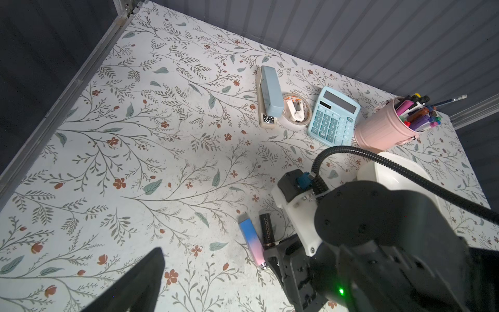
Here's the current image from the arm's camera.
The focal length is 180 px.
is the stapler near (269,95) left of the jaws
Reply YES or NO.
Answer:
NO
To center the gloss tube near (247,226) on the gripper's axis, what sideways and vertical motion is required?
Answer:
left 0.1 in; down 5.8 in
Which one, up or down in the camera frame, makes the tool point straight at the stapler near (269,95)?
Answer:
up
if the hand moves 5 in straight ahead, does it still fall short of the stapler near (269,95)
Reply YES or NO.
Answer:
YES
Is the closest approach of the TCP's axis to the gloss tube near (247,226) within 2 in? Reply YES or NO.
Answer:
NO
